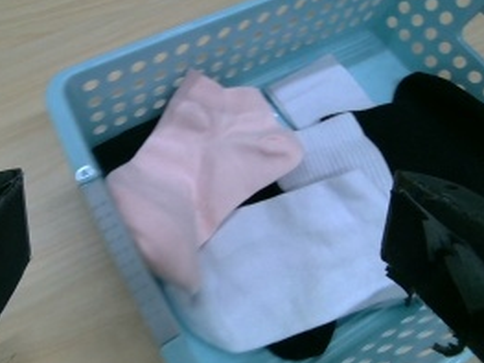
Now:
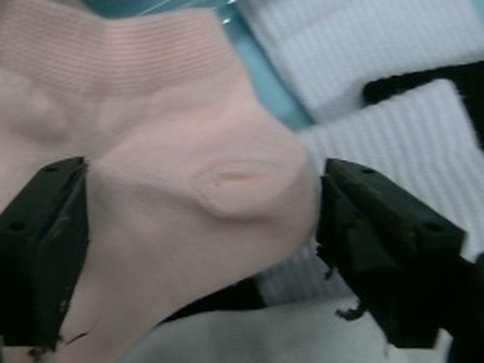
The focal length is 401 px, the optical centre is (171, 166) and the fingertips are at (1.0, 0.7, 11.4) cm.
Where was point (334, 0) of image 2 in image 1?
[305, 88]
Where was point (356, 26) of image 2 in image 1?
[315, 98]
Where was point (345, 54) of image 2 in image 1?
[311, 108]
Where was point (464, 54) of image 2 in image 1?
[360, 107]
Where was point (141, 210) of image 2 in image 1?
[237, 153]
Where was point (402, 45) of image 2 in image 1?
[334, 105]
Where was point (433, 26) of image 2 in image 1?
[347, 98]
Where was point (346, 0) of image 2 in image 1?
[310, 89]
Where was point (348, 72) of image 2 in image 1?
[313, 115]
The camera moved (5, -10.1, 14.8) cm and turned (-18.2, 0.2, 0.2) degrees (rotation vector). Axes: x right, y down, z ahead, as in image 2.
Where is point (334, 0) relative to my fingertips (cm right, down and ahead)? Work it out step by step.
In image 1: (305, 88)
Lens distortion: small
With the camera's turn undone = (305, 88) rotated by (18.2, -0.2, -0.2) degrees = (319, -59)
Disparity in y = -59 - 0 = -59 px
Pixels from centre = -59 - 166 = -225 px
Depth = (focal length · move down - pixels from centre · move ahead) / disparity = (401 · (-10.1) - (-225) · 14.8) / (-59) = (-4050.1 - (-3330)) / (-59) = -720.1 / (-59) = 12.2 cm
Right of the camera = (x - centre x) · depth / focal length = (334 - 171) · 12.2 / 401 = 5.0 cm
Down from the camera = (y - centre y) · depth / focal length = (0 - 166) · 12.2 / 401 = -5.1 cm
Offset = (right, down, depth) - fingertips = (5.0, -5.1, 12.2) - (1.0, 0.7, 11.4) = (4.0, -5.8, 0.8) cm
Would closing now pinch that exact spot? no
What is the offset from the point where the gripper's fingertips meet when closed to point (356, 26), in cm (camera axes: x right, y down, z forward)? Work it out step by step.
In image 1: (315, 98)
Lens distortion: small
With the camera's turn undone = (315, 98) rotated by (18.2, -0.2, -0.2) degrees = (329, -46)
Disparity in y = -46 - 26 = -72 px
Pixels from centre = -46 - 166 = -212 px
Depth = (focal length · move down - pixels from centre · move ahead) / disparity = (401 · (-10.1) - (-212) · 14.8) / (-72) = (-4050.1 - (-3137.6)) / (-72) = -912.5 / (-72) = 12.7 cm
Right of the camera = (x - centre x) · depth / focal length = (356 - 171) · 12.7 / 401 = 5.9 cm
Down from the camera = (y - centre y) · depth / focal length = (26 - 166) · 12.7 / 401 = -4.4 cm
Offset = (right, down, depth) - fingertips = (5.9, -4.4, 12.7) - (1.0, 0.7, 11.4) = (4.9, -5.1, 1.3) cm
Would closing now pinch that exact spot? no
